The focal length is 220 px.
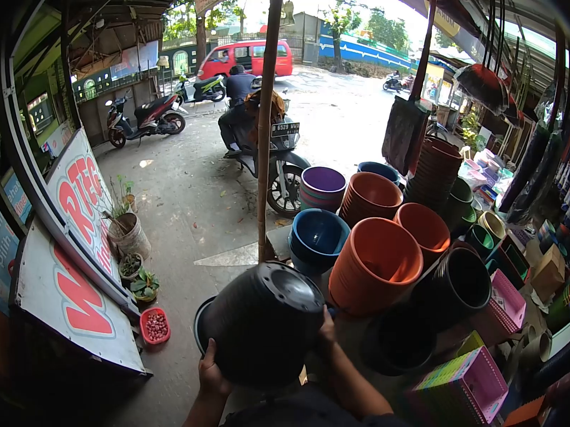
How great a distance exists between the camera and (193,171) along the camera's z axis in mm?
2607

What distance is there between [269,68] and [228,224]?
159.6 cm

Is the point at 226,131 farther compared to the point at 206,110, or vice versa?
the point at 206,110

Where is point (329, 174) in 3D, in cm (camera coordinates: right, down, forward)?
(25.4, -22.2, 122.6)

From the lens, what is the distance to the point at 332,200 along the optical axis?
124.0 cm

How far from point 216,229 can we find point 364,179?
142.0 cm

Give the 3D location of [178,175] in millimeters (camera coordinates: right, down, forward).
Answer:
(-1368, -492, 2555)

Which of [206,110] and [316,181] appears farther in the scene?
[206,110]

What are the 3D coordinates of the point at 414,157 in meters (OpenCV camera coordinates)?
(0.506, -0.222, 0.732)

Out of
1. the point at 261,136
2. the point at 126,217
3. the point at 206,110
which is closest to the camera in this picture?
the point at 261,136

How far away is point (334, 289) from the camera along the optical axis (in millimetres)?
839

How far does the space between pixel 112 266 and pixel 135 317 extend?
0.433 metres

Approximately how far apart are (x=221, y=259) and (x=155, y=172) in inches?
71.75

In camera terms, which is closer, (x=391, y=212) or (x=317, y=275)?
(x=391, y=212)

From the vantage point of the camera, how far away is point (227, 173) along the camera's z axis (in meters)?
2.655

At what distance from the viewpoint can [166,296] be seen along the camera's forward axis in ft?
4.606

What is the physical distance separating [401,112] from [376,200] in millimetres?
520

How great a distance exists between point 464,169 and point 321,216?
261.7 cm

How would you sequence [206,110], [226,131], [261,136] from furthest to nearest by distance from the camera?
[206,110], [226,131], [261,136]

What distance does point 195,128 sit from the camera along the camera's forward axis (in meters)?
3.695

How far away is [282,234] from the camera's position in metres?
1.335

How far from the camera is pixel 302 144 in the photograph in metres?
3.467

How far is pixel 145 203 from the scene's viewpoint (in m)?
2.119
